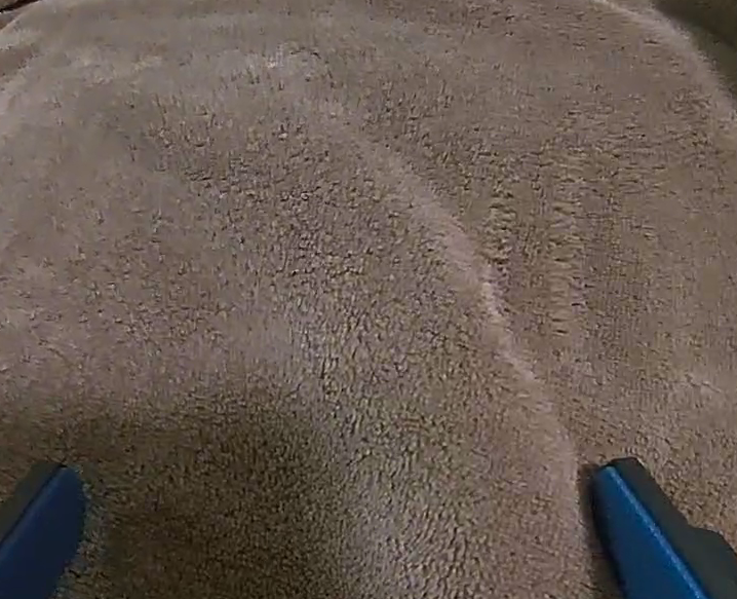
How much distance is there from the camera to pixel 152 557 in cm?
10.2

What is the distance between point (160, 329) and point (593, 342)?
8.8cm

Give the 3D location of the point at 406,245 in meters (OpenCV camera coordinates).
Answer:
(0.008, -0.011, 0.132)

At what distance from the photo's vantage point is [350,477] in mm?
108

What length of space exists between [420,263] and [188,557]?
7.2cm

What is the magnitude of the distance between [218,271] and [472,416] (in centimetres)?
6.2

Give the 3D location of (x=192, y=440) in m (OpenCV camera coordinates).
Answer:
(-0.033, 0.027, 0.114)

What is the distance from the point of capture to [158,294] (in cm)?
13.3

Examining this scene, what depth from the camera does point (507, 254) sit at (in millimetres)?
132

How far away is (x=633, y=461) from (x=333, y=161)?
0.304 feet

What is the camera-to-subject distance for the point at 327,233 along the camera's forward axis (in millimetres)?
136

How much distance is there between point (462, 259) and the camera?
13.1cm

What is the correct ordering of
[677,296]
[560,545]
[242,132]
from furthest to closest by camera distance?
[242,132] → [677,296] → [560,545]

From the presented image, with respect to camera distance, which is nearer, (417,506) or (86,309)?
(417,506)

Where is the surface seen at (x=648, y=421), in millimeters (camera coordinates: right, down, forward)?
(52, 23, 110)

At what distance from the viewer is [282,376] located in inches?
4.69

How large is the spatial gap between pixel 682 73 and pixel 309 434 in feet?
0.470

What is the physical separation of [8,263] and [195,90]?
0.069m

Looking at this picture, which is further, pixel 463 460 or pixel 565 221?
pixel 565 221

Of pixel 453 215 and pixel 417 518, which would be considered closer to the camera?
pixel 417 518

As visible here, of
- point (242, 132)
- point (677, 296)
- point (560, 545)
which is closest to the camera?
point (560, 545)

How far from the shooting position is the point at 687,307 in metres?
0.123

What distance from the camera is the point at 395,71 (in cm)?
16.5
